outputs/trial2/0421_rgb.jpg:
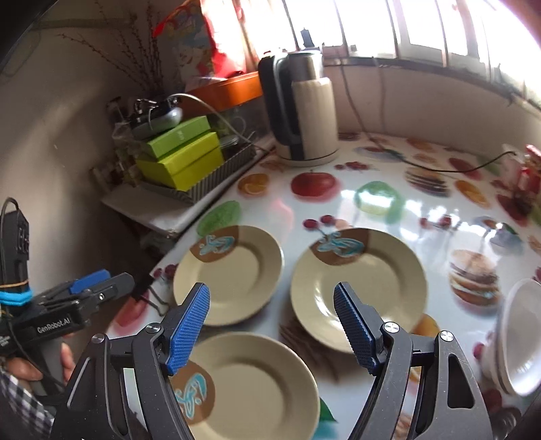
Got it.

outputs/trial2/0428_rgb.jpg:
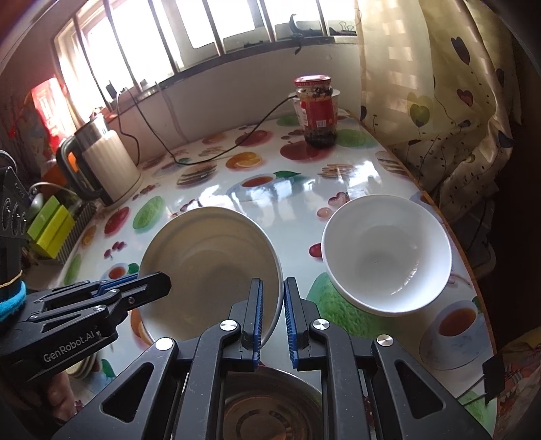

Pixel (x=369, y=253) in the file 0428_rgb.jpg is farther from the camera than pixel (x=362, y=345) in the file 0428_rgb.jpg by 121 millimeters.
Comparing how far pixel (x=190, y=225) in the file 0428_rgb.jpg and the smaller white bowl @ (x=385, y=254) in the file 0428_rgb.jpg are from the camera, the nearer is pixel (x=190, y=225) in the file 0428_rgb.jpg.
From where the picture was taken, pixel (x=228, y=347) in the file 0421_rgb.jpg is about 183 millimeters away.
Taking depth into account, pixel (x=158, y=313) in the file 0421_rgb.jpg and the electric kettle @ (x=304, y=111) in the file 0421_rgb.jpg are 408 millimeters apart.
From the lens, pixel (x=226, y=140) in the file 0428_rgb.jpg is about 498 millimeters away.
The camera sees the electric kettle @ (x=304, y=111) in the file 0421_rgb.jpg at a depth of 334 millimeters.
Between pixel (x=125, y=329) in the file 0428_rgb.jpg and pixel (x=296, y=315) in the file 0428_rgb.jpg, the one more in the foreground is pixel (x=296, y=315) in the file 0428_rgb.jpg.
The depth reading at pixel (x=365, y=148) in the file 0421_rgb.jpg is 428 millimeters.
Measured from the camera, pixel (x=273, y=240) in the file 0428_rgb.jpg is 248 millimeters away.
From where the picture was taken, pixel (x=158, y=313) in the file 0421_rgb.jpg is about 241 millimeters away.
